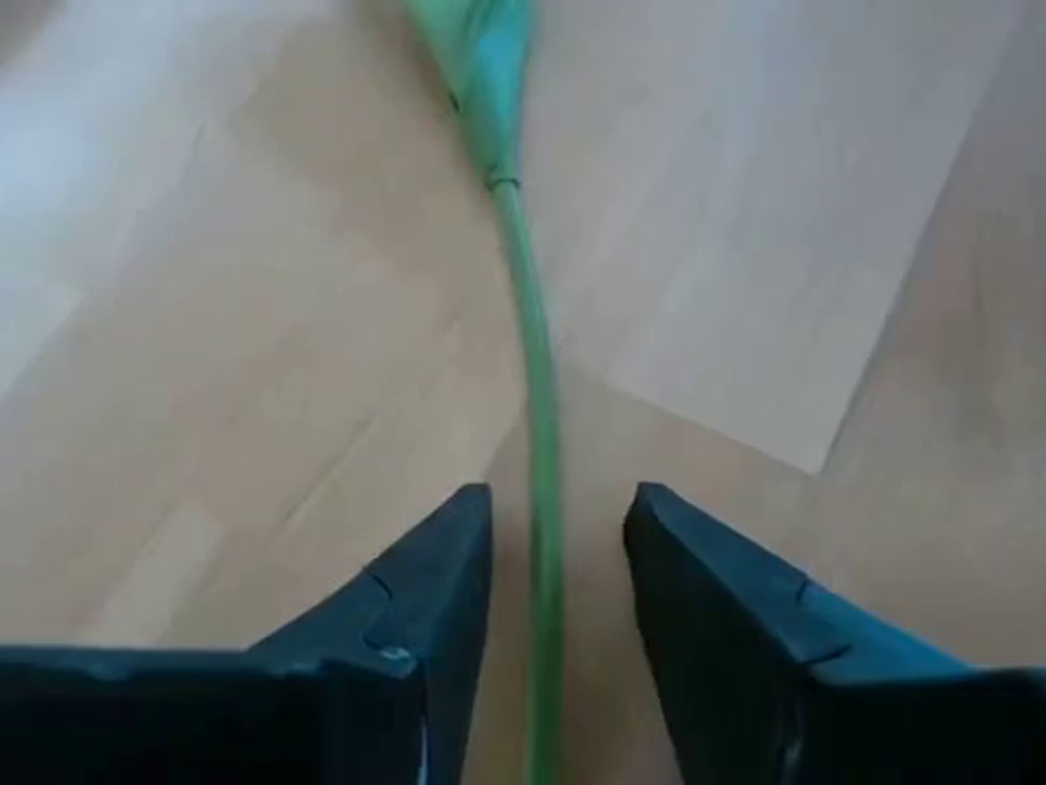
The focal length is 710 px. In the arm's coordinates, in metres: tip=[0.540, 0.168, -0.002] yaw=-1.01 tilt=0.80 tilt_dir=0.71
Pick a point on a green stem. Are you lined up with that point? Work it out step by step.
Green stem: at (534, 472)
Going straight down, the gripper lands at: (557, 529)
Offset right in the picture ≈ -0.004 m
Offset up in the picture ≈ 0.009 m
Picture right, in the arm's axes = (cos(yaw), sin(yaw)) = (cos(-1.01), sin(-1.01)) = (0.532, -0.847)
Picture up, in the arm's axes = (-sin(yaw), cos(yaw)) = (0.847, 0.532)
Move = offset right × picture right + offset up × picture up = -0.004 × (0.532, -0.847) + 0.009 × (0.847, 0.532) = (0.005, 0.008) m
Target = tip + move = (0.540, 0.168) + (0.005, 0.008) = (0.545, 0.176) m
Distance to move = √(0.005² + 0.008²) = 0.009 m
Lined up (within 0.02 m)? 0.009 < 0.02, so yes
